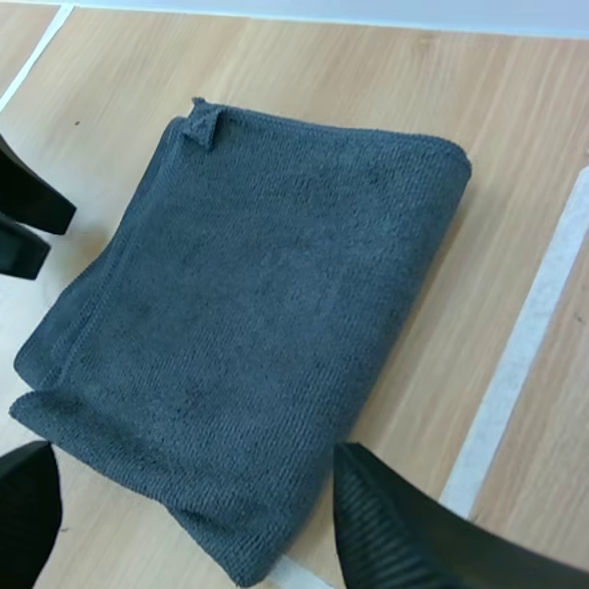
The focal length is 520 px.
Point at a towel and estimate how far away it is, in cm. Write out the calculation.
Pixel: (201, 367)
Endpoints: (128, 487), (364, 130)
Size in pixels = √((364 - 128)² + (487 - 130)²) = 428 px
Physical size ≈ 20.6 cm
Distance from the camera = focal length · physical size / size in pixels = 520 · 20.6 / 428 = 25.0 cm
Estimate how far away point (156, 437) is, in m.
0.25
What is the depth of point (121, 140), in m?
0.36
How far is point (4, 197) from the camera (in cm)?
32.2
